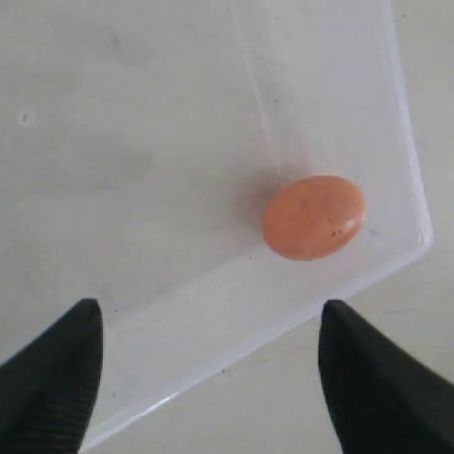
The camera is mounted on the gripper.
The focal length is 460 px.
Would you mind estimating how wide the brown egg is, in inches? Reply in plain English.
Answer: The brown egg is roughly 2.2 in across.
